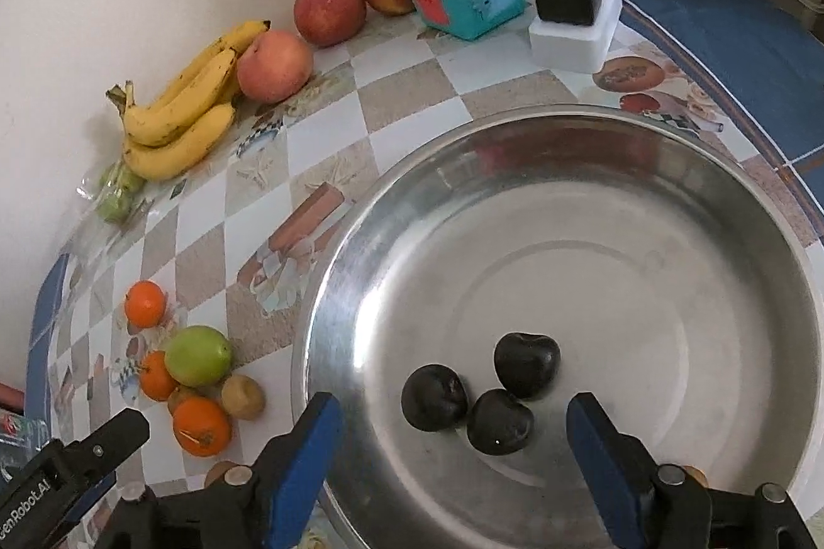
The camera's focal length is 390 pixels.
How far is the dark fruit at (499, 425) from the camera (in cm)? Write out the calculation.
Actual size ≈ 2.5 cm
Opposite edges: (472, 407), (525, 442)
Apparent size = √((525 - 472)² + (442 - 407)²) = 64 px
Distance = focal length · actual size / apparent size = 390 · 2.5 / 64 = 15.2 cm
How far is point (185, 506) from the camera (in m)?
0.06
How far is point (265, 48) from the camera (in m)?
0.25
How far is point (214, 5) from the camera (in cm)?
28.1
